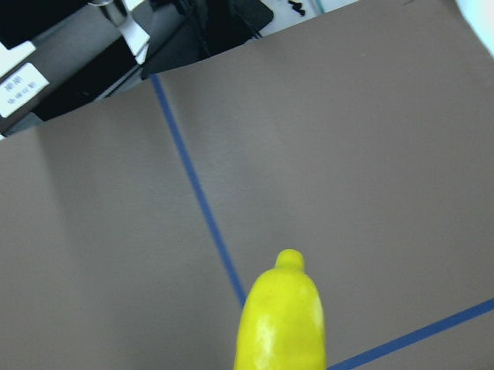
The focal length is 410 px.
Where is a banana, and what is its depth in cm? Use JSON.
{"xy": [279, 366], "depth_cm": 12.9}
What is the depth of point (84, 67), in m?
0.53
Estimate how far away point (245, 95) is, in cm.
51.7
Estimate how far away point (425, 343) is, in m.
0.41
